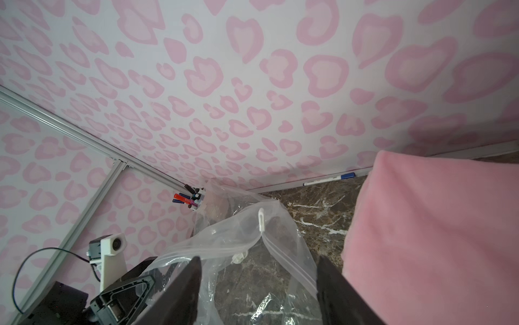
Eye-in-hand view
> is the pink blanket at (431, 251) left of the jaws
no
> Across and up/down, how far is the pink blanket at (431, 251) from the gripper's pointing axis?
19.3 cm to the right / 8.4 cm down
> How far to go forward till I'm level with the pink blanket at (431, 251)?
7.9 cm
